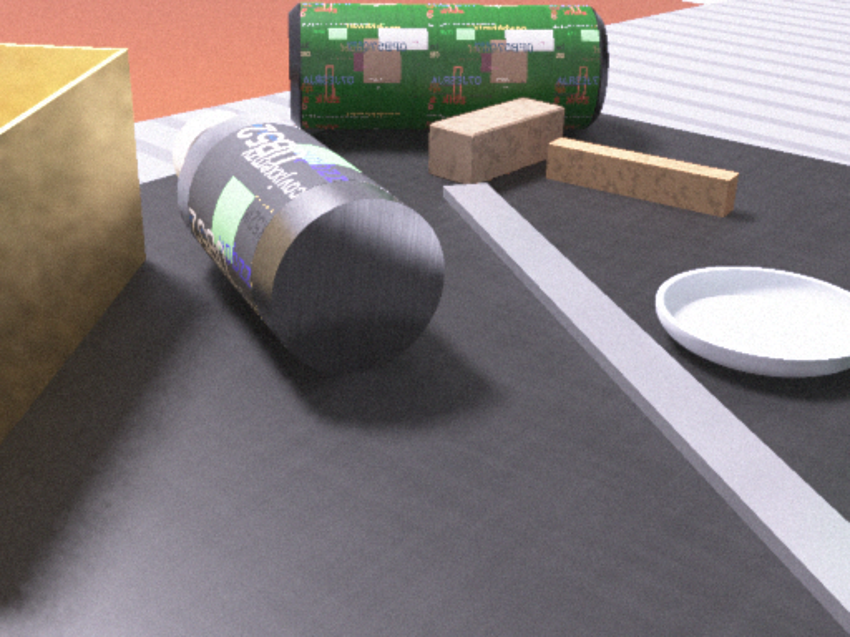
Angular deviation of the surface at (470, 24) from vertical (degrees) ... 56
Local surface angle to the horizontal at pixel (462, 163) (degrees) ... 90
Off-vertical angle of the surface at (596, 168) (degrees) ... 0
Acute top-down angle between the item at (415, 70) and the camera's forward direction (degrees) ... 83
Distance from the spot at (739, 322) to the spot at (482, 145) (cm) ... 14
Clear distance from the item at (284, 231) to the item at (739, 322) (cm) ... 6
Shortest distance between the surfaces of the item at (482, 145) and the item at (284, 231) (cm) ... 8
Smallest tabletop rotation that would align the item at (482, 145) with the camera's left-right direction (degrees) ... 48
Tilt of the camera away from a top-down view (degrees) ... 65
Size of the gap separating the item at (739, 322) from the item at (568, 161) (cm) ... 7
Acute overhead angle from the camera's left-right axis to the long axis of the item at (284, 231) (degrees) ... 63
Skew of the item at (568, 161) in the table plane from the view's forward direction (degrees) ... 57
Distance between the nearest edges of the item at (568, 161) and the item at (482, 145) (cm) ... 1
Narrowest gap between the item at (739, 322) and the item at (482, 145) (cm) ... 12
